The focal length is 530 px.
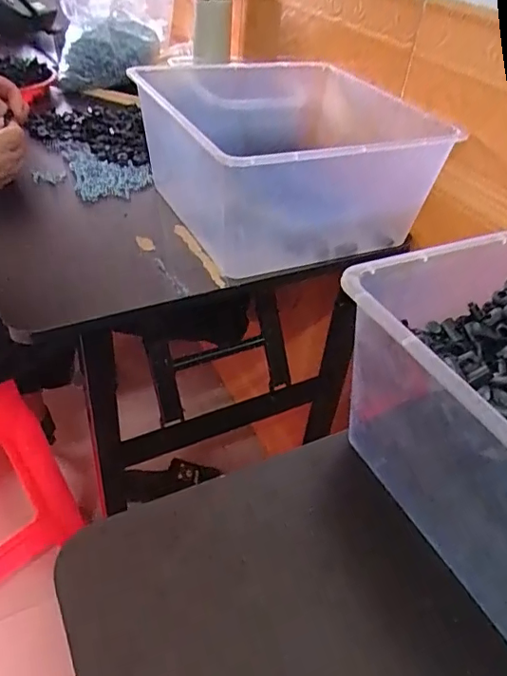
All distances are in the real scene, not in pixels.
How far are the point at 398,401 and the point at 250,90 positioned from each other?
0.539 metres

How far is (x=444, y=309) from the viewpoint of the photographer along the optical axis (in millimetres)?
404

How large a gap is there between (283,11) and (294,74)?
29.4 centimetres

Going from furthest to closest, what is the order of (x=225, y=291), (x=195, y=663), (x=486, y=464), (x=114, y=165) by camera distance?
(x=114, y=165) → (x=225, y=291) → (x=195, y=663) → (x=486, y=464)

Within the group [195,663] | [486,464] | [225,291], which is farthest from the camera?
[225,291]

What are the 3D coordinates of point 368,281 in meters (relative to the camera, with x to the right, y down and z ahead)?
(0.075, -0.037, 0.345)

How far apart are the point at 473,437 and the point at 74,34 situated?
0.871 m

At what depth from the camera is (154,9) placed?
3.238ft

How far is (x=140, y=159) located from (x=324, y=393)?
42.0cm

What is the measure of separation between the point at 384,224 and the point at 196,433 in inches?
14.13

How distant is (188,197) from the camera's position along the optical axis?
0.731 meters

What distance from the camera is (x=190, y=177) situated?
2.285 feet

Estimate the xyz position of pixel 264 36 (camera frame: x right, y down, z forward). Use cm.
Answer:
(1.9, -53.7, 95.1)

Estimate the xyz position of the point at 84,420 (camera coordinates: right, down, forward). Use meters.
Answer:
(-0.401, 0.194, 1.263)

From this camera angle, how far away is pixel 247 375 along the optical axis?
3.832ft

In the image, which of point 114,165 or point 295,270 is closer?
point 295,270

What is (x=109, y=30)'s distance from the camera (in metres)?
0.809

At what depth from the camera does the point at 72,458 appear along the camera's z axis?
46.19 inches

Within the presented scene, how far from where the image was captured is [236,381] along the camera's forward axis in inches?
46.11

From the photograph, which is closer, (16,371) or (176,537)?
(176,537)

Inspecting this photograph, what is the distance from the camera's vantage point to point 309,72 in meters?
0.708

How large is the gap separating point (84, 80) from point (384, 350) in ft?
2.645

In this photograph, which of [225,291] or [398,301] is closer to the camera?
[398,301]
